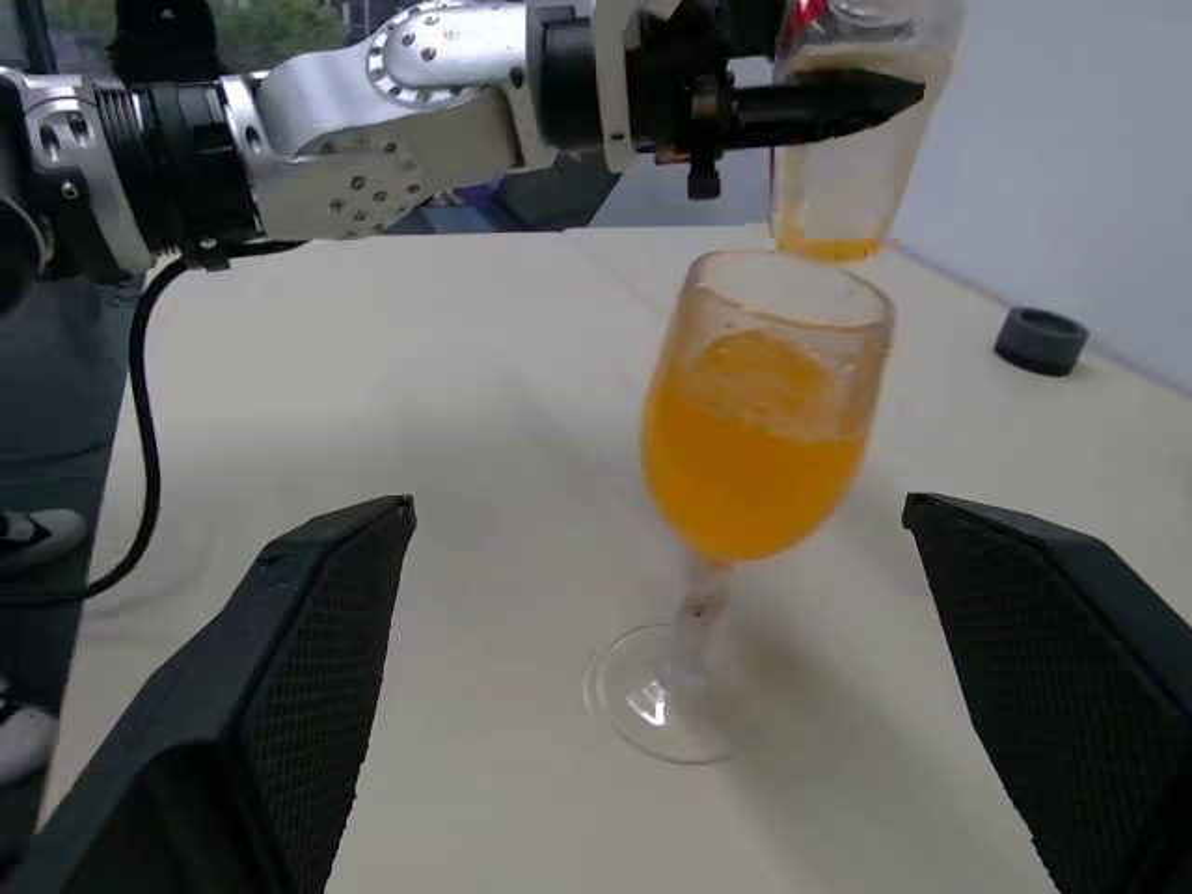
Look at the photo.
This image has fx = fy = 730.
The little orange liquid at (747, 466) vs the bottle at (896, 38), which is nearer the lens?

The little orange liquid, I think.

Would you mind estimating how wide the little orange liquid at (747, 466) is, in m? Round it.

0.06 m wide.

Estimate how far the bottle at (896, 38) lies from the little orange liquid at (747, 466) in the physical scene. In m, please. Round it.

Around 0.16 m.

